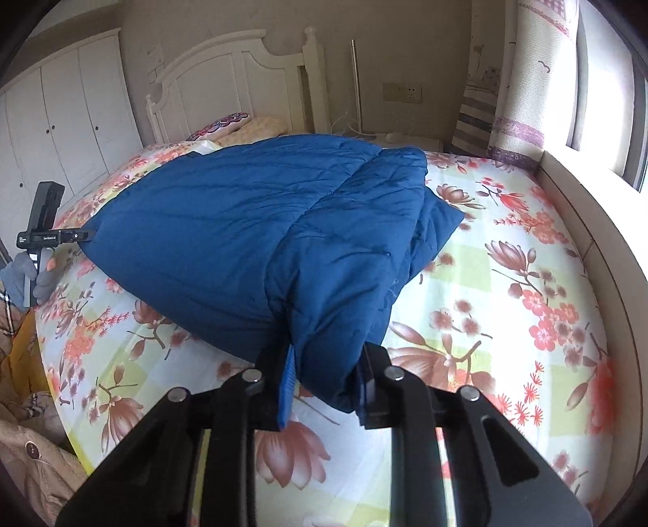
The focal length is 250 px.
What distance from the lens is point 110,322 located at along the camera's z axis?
0.189 meters

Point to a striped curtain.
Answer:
[523, 81]

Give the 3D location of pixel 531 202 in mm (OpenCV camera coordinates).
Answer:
(303, -95, 260)

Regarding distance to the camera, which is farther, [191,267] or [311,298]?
[191,267]

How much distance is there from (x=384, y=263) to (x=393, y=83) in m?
1.099

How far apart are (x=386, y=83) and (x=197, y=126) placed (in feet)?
4.000

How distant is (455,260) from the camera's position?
0.666 ft

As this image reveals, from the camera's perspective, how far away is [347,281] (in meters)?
0.110

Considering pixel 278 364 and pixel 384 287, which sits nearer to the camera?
pixel 278 364

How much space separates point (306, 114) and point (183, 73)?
0.969 m

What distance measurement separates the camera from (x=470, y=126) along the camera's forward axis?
59.5 centimetres

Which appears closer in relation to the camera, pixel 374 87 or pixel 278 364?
pixel 278 364

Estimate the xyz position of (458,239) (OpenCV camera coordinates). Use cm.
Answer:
(13.4, -2.8, 22.1)

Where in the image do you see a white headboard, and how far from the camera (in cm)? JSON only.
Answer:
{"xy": [243, 81], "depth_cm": 102.2}

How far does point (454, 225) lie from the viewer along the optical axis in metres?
0.218

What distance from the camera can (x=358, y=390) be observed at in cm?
7.9

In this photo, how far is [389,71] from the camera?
2.619ft

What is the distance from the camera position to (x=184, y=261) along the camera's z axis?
13.9 cm

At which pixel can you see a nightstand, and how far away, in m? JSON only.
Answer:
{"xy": [409, 140], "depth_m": 0.891}

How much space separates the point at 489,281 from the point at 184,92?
1.858 metres
